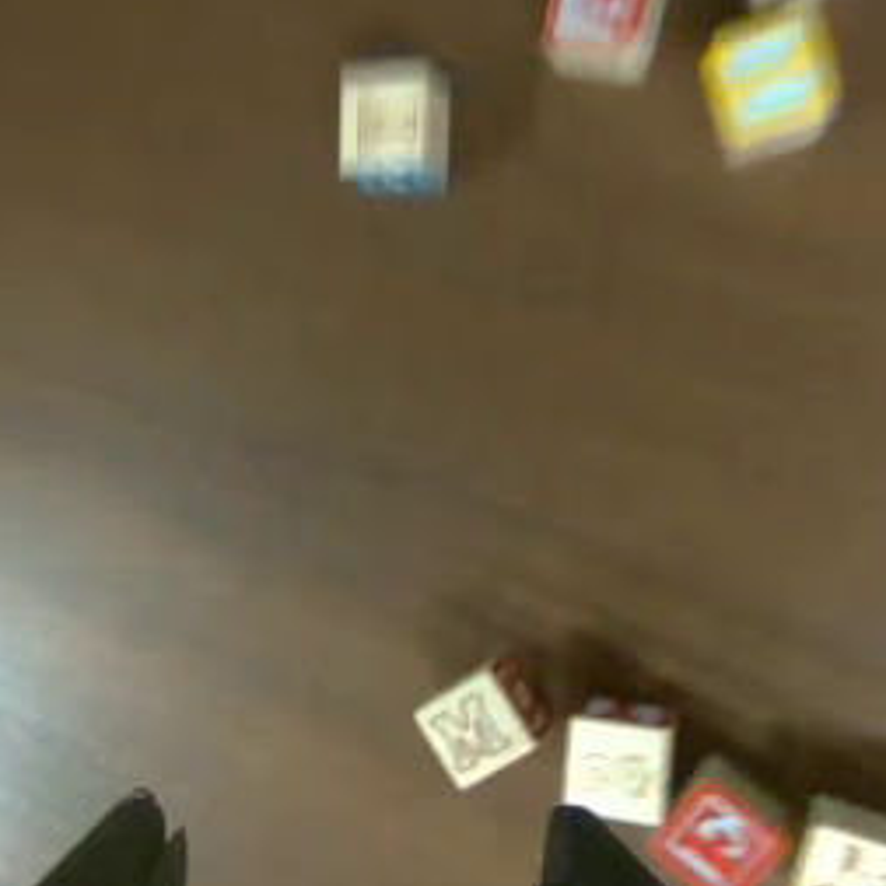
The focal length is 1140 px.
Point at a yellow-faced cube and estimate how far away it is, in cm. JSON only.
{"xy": [765, 68], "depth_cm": 33.3}
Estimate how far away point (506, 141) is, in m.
0.392
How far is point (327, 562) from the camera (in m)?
0.418
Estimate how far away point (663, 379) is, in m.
0.376
